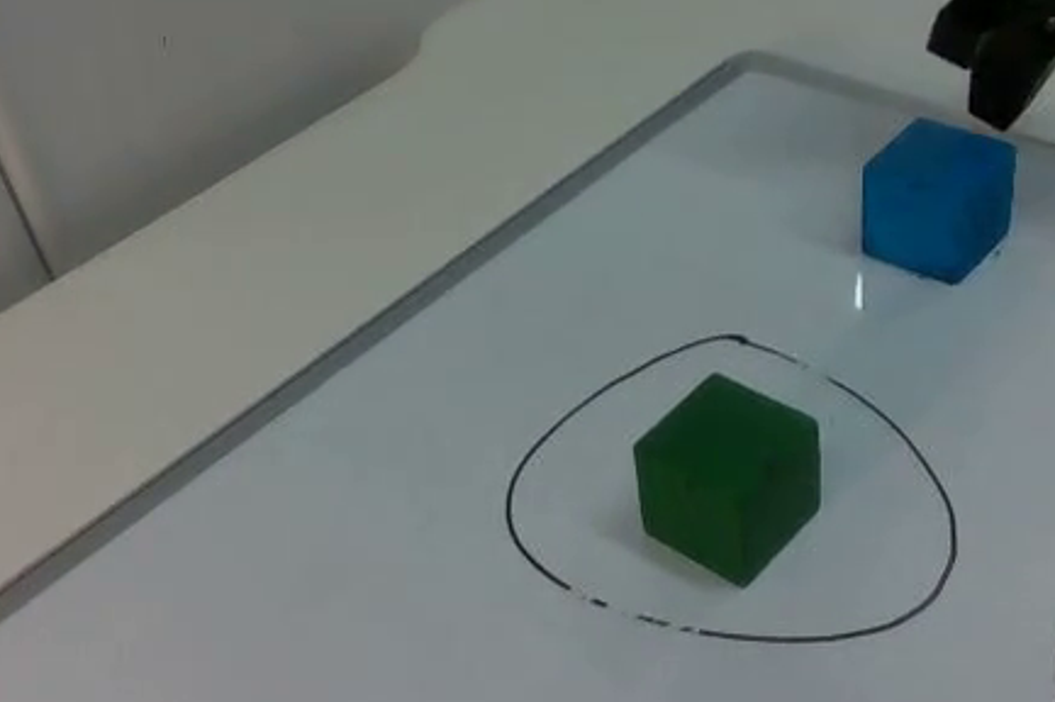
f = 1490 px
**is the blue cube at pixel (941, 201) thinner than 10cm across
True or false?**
true

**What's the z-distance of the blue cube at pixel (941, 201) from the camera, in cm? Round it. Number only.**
64

